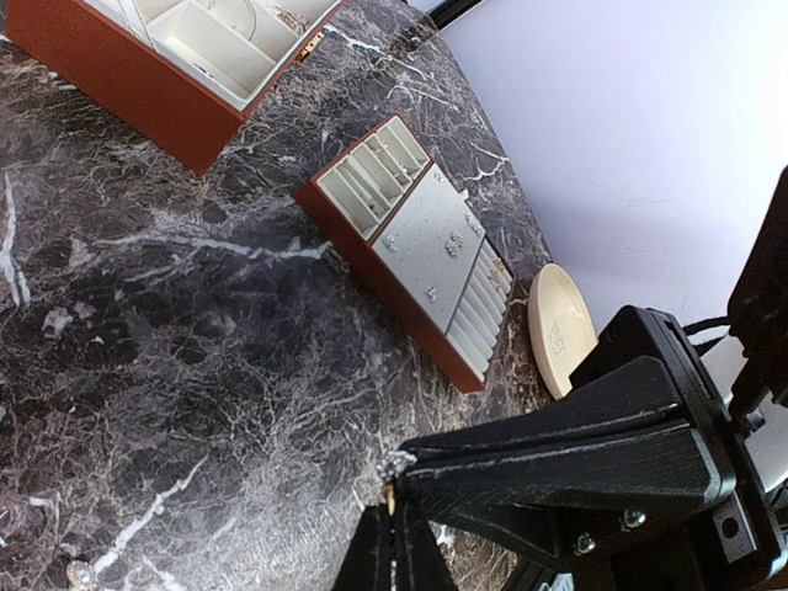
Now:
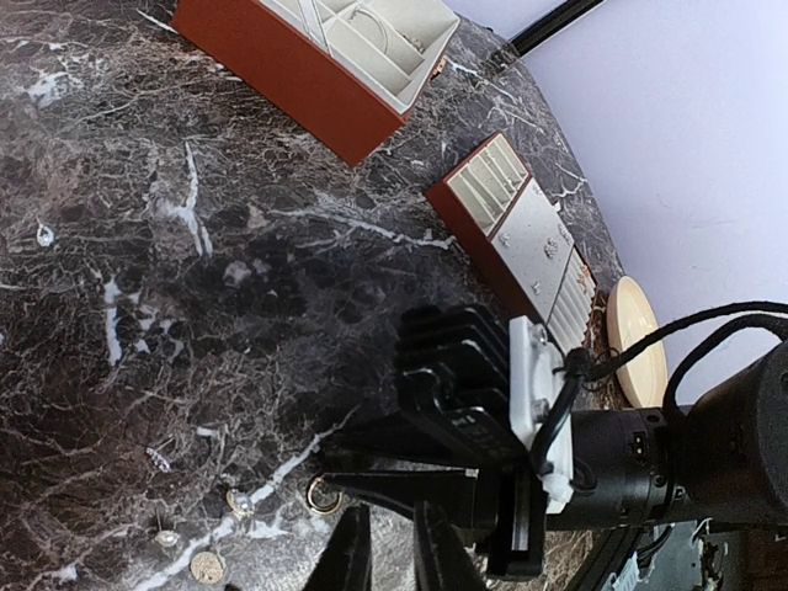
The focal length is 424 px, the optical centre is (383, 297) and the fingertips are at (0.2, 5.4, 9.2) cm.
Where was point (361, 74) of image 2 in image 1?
[193, 69]
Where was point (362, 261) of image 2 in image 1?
[207, 287]
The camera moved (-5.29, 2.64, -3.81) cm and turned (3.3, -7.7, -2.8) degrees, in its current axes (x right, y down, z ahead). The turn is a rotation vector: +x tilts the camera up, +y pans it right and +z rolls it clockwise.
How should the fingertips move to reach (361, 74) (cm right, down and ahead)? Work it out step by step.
Same point in image 1: (193, 69)
Lens distortion: too large to triangulate
Depth by eye ~ 23.1 cm
Right of the camera ~ -1.3 cm
Down from the camera ~ -13.4 cm
Offset = (right, down, depth) - fingertips = (-1.3, -13.4, 23.1) - (0.2, 5.4, 9.2) = (-1.5, -18.8, 13.9) cm
Between the fingers? no
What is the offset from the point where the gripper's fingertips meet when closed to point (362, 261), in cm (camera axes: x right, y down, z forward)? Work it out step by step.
Same point in image 1: (207, 287)
Lens distortion: too large to triangulate
Depth by eye ~ 26.8 cm
Right of the camera = (x - centre x) * depth / focal length = (362 - 383) * 26.8 / 424 = -1.3 cm
Down from the camera = (y - centre y) * depth / focal length = (261 - 297) * 26.8 / 424 = -2.3 cm
Offset = (right, down, depth) - fingertips = (-1.3, -2.3, 26.8) - (0.2, 5.4, 9.2) = (-1.5, -7.7, 17.6) cm
Between the fingers? no
